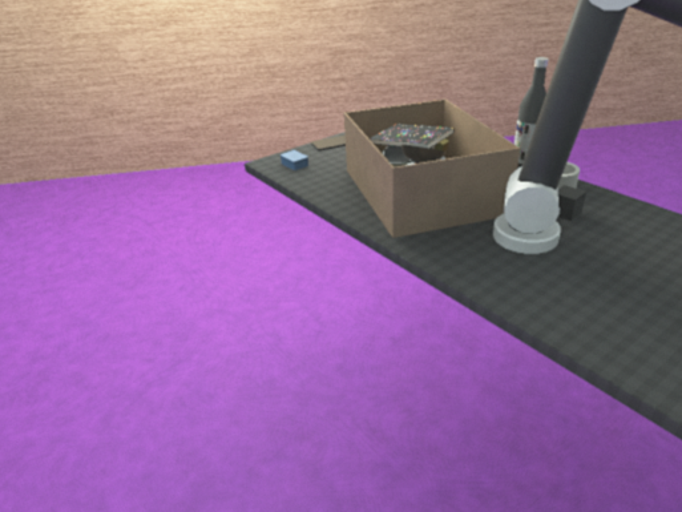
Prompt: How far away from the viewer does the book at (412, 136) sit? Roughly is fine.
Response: Somewhere near 130 centimeters.

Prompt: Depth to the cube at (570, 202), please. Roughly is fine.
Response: That's 117 centimeters.

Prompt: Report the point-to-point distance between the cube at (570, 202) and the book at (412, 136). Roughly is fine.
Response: approx 41 centimeters

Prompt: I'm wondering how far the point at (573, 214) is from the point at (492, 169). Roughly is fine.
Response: It's about 23 centimeters.

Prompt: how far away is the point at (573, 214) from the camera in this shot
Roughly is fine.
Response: Maybe 118 centimeters.

